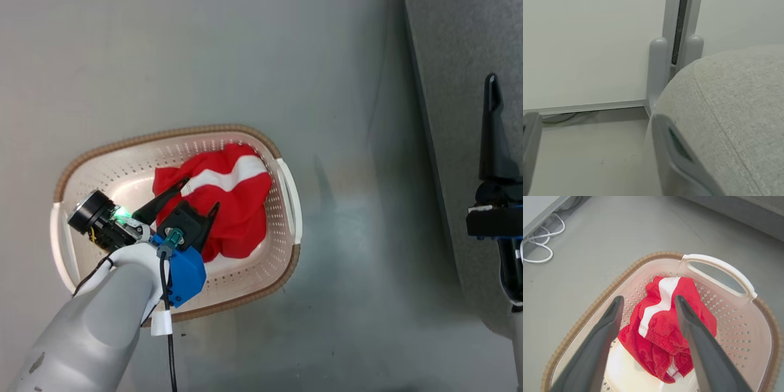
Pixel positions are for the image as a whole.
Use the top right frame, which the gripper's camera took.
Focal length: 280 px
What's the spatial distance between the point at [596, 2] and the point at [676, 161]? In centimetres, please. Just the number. 51.2
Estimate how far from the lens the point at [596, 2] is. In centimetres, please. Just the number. 53.8
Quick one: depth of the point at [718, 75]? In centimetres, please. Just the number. 30.3
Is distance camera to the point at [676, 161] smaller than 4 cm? no
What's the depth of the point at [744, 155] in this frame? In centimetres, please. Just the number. 21.7
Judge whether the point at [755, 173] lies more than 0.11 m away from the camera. yes
